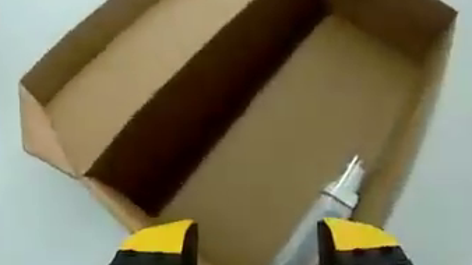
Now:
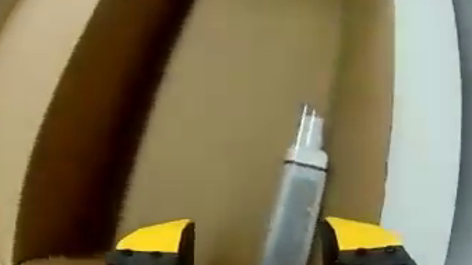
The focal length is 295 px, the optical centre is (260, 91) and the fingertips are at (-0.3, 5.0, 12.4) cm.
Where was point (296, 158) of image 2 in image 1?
[333, 193]
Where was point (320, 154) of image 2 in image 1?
[353, 195]
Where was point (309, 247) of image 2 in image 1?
out of view
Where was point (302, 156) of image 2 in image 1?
[338, 193]
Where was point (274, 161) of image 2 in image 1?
[315, 193]
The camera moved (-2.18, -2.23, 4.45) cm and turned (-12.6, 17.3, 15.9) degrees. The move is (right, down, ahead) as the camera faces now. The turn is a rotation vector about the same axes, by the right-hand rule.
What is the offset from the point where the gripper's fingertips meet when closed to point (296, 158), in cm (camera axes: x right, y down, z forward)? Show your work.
In image 1: (333, 193)
Lens distortion: too large to triangulate
Estimated depth ≈ 17.7 cm
Right of the camera = (x - centre x) × depth / focal length = (296 - 260) × 17.7 / 295 = 2.2 cm
Down from the camera = (y - centre y) × depth / focal length = (158 - 91) × 17.7 / 295 = 4.0 cm
From the fingertips = (right, down, depth) - fingertips = (2.2, 4.0, 17.7) - (-0.3, 5.0, 12.4) = (2.5, -1.0, 5.3) cm
Between the fingers? no
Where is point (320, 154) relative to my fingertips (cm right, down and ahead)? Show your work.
In image 1: (353, 195)
Lens distortion: too large to triangulate
Estimated depth ≈ 18.1 cm
Right of the camera = (x - centre x) × depth / focal length = (320 - 260) × 18.1 / 295 = 3.7 cm
Down from the camera = (y - centre y) × depth / focal length = (154 - 91) × 18.1 / 295 = 3.9 cm
From the fingertips = (right, down, depth) - fingertips = (3.7, 3.9, 18.1) - (-0.3, 5.0, 12.4) = (4.0, -1.1, 5.7) cm
Between the fingers? no
